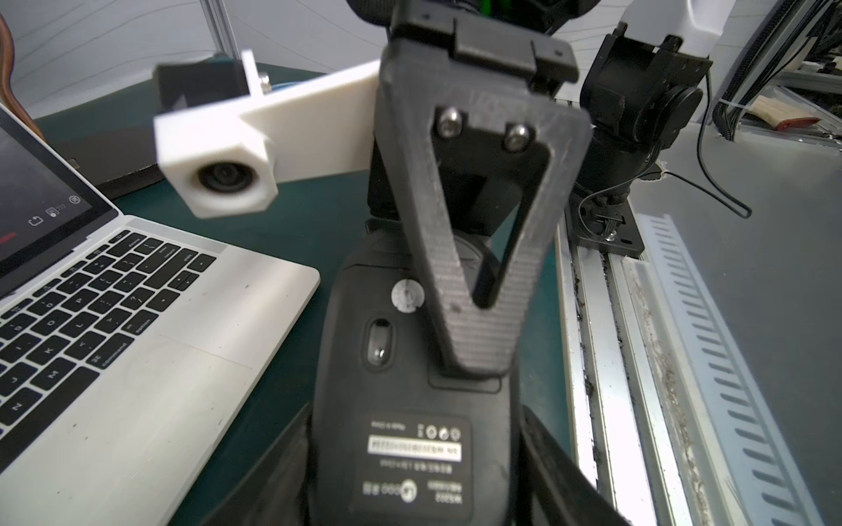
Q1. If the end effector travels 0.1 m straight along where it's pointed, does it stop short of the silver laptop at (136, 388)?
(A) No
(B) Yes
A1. A

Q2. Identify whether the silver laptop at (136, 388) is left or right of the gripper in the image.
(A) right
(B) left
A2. B

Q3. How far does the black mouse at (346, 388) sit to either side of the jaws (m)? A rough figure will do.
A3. left 0.02 m

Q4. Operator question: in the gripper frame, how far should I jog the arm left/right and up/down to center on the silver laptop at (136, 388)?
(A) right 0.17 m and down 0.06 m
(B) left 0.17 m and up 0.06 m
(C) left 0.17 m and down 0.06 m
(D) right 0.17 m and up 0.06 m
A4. C

